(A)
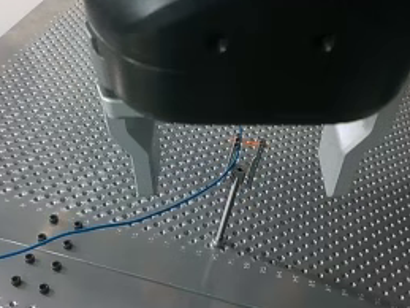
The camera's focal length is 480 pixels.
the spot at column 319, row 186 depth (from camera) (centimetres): 70.5
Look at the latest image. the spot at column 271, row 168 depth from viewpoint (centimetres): 71.6
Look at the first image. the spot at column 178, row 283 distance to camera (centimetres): 53.8
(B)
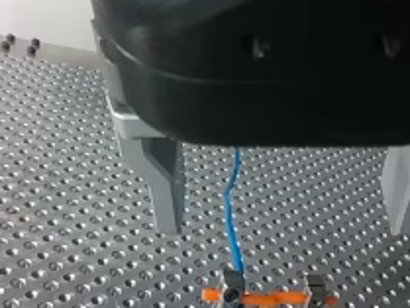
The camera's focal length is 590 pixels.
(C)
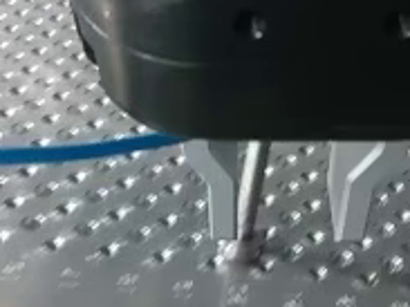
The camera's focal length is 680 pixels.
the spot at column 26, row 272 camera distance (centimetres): 24.0
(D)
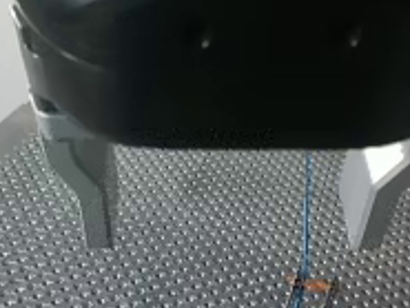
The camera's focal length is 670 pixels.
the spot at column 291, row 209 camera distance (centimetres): 83.2
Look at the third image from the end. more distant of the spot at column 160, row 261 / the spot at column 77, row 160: spot at column 77, row 160
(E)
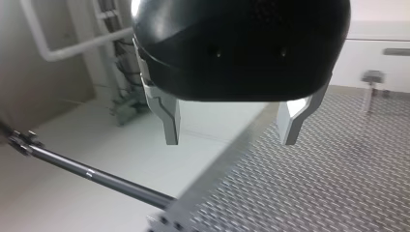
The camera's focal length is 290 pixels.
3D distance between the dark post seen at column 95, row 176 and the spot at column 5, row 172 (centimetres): 176.1
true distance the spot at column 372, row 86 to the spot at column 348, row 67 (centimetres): 10.2
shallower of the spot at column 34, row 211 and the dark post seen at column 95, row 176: dark post seen at column 95, row 176
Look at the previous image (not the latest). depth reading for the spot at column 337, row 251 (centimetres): 77.2
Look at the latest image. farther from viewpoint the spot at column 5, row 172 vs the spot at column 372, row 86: spot at column 5, row 172
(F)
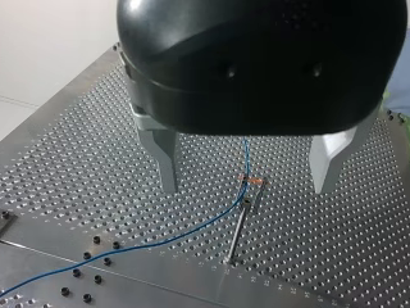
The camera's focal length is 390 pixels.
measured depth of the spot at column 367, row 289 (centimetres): 57.6
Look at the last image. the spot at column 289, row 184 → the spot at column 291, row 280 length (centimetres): 22.1
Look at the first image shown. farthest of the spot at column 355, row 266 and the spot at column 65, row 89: spot at column 65, row 89
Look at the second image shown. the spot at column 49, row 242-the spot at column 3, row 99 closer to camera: spot at column 49, row 242
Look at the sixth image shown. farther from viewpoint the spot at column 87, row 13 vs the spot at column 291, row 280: spot at column 87, row 13
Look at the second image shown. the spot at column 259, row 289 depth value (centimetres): 42.7
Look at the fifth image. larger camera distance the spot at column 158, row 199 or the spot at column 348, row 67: spot at column 348, row 67
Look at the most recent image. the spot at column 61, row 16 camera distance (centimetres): 163.3
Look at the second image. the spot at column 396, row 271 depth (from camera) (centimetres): 47.4
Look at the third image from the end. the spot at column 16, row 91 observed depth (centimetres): 185.9
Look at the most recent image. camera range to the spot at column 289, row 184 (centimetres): 74.6
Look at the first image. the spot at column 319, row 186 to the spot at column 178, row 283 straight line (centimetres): 27.7
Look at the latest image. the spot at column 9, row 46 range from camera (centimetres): 178.6
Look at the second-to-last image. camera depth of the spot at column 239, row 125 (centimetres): 180.2
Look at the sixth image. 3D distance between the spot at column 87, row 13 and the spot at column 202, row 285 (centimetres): 137.7
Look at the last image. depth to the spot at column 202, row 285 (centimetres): 54.1
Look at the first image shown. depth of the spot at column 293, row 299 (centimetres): 55.0
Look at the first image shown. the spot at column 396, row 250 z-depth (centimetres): 63.7
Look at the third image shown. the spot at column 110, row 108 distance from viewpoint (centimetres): 32.9
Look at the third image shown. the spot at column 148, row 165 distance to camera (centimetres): 29.8
